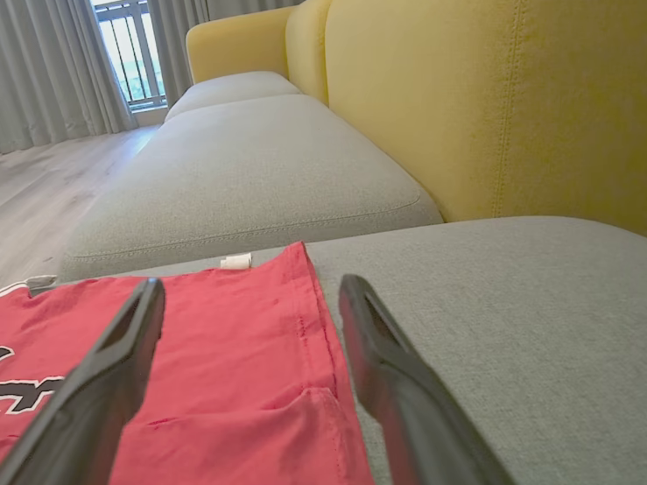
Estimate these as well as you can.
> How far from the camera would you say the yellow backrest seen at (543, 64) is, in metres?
0.504 m
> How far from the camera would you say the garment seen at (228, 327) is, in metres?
0.285 m
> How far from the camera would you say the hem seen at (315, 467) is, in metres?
0.187 m
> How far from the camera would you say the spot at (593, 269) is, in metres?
0.357 m
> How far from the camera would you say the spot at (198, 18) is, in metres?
3.178 m
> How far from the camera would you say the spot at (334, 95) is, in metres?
1.405 m
